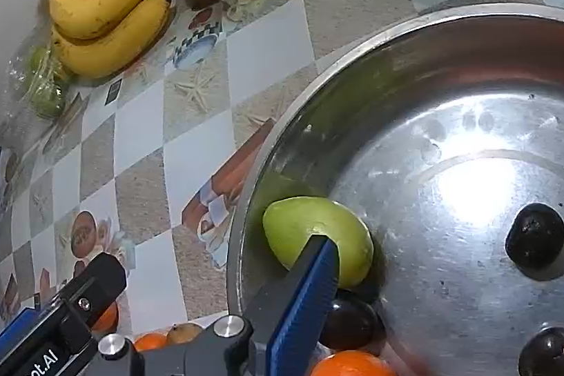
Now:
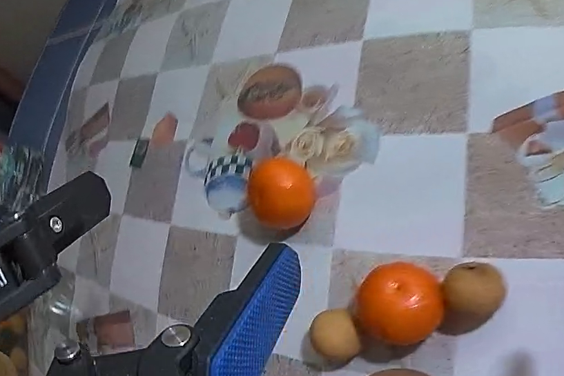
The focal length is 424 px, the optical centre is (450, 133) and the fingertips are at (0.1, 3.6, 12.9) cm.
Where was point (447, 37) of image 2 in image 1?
[152, 158]
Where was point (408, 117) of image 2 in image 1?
[144, 228]
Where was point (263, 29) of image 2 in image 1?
[71, 186]
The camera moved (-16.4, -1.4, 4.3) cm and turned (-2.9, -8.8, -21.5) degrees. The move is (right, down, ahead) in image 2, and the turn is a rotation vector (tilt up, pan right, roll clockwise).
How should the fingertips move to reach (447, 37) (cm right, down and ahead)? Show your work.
Same point in image 1: (152, 158)
Lens distortion: too large to triangulate
Depth by eye ≈ 23.9 cm
Right of the camera = (x - centre x) · depth / focal length = (447 - 450) · 23.9 / 424 = -0.2 cm
Down from the camera = (y - centre y) · depth / focal length = (37 - 133) · 23.9 / 424 = -5.4 cm
From the fingertips = (right, down, depth) - fingertips = (-0.2, -5.4, 23.9) - (0.1, 3.6, 12.9) = (-0.3, -9.0, 11.0) cm
Between the fingers? no
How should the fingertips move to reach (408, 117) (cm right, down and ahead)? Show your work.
Same point in image 1: (144, 228)
Lens distortion: too large to triangulate
Depth by eye ≈ 22.6 cm
Right of the camera = (x - centre x) · depth / focal length = (408 - 450) · 22.6 / 424 = -2.2 cm
Down from the camera = (y - centre y) · depth / focal length = (117 - 133) · 22.6 / 424 = -0.9 cm
From the fingertips = (right, down, depth) - fingertips = (-2.2, -0.9, 22.6) - (0.1, 3.6, 12.9) = (-2.3, -4.5, 9.7) cm
Between the fingers? no
